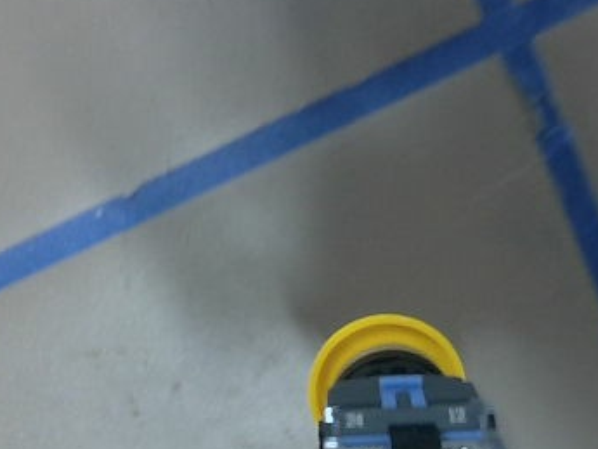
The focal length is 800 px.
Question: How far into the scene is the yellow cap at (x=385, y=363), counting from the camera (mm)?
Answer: Roughly 184 millimeters

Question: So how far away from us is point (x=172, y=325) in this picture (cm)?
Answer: Roughly 24.1 centimeters

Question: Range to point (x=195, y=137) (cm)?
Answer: Roughly 23.5 centimeters

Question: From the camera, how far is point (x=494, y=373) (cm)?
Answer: Roughly 23.9 centimeters

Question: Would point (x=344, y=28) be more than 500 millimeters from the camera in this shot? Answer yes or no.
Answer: No

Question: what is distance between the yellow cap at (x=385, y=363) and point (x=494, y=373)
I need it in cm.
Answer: Roughly 6.8 centimeters

